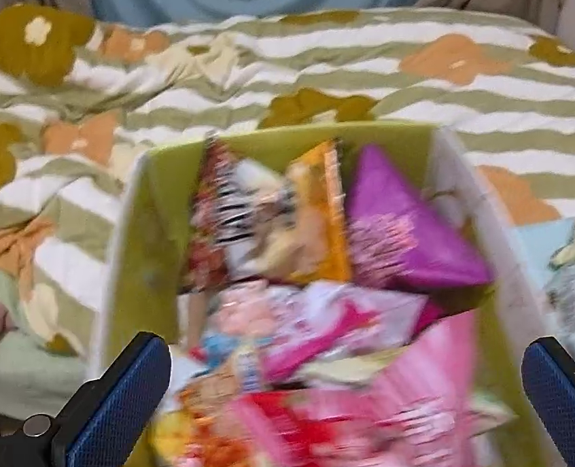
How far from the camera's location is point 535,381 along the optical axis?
0.092 m

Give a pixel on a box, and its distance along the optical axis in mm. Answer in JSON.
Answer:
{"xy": [133, 271], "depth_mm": 274}

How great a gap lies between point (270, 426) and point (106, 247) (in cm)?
50.3

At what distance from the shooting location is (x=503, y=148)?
2.441ft

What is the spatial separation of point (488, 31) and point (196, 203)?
109.2 centimetres

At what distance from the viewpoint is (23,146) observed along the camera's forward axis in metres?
0.777

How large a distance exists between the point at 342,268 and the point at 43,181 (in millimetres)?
647

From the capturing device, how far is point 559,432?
76mm

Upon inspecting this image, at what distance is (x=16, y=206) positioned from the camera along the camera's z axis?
2.131 ft

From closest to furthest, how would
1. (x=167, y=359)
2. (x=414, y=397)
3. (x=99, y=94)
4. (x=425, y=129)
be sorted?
(x=167, y=359) → (x=414, y=397) → (x=425, y=129) → (x=99, y=94)

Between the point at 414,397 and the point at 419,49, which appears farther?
the point at 419,49

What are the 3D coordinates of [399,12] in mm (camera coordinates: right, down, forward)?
(320, -663, 1098)

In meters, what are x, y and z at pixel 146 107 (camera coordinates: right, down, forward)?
(-0.340, -0.292, 0.922)

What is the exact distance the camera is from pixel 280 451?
6.82 inches

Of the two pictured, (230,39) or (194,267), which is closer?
(194,267)

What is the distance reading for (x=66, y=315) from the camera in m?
0.549

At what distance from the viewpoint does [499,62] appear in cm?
91.6

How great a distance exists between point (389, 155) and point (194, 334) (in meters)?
0.222
